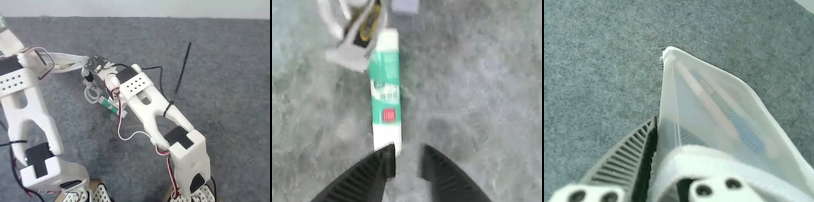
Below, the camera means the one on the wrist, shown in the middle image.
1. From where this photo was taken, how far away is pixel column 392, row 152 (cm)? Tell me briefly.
Along the camera's viewing axis, pixel column 392, row 152 is 11.7 cm out.
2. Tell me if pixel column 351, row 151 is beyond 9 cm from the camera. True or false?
True.
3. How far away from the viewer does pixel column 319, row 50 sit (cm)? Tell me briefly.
Pixel column 319, row 50 sits 16.0 cm from the camera.
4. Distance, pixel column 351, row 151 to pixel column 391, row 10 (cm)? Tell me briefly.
The real-world distance between pixel column 351, row 151 and pixel column 391, row 10 is approximately 10.9 cm.
